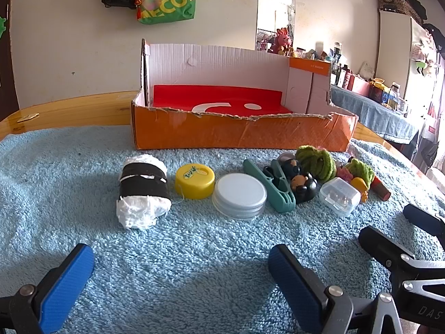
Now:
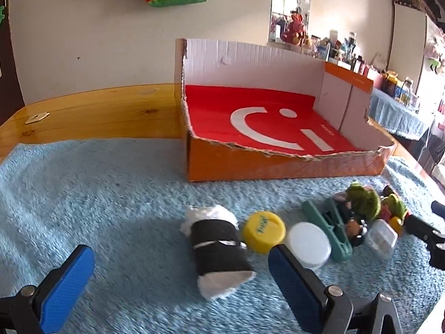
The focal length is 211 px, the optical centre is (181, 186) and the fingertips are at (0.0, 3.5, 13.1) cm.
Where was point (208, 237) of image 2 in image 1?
[131, 173]
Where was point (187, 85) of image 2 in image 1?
[155, 84]
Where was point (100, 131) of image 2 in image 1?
[77, 123]
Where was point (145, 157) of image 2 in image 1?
[108, 137]
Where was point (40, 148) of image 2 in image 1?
[26, 135]
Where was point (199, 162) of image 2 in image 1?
[143, 128]
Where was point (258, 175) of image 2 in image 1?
[201, 144]
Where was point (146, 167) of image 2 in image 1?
[106, 143]
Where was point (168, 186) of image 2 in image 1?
[119, 153]
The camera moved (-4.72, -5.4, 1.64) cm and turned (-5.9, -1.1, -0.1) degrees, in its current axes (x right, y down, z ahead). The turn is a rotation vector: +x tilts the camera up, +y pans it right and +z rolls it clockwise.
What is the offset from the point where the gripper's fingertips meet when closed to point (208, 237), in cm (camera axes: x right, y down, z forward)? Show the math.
In image 1: (131, 173)
Lens distortion: small
With the camera's turn undone = (131, 173) rotated by (5.9, 1.1, 0.1) degrees = (135, 151)
Disparity in y = 151 - 237 = -86 px
Pixels from centre = 151 - 186 = -35 px
Depth = (focal length * move down - pixels from centre * move ahead) / disparity = (211 * (-5.4) - (-35) * 1.64) / (-86) = (-1139.4 - (-57.4)) / (-86) = -1082 / (-86) = 12.6 cm
Right of the camera ≈ 1.6 cm
Down from the camera ≈ 3.2 cm
Offset = (right, down, depth) - fingertips = (1.6, 3.2, 12.6) - (0.0, 3.5, 13.1) = (1.6, -0.3, -0.5) cm
Between the fingers? yes
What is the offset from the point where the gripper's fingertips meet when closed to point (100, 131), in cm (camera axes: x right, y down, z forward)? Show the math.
In image 1: (77, 123)
Lens distortion: too large to triangulate
Depth by eye ≈ 27.2 cm
Right of the camera ≈ -11.3 cm
Down from the camera ≈ -7.6 cm
Offset = (right, down, depth) - fingertips = (-11.3, -7.6, 27.2) - (0.0, 3.5, 13.1) = (-11.3, -11.1, 14.1) cm
Between the fingers? no
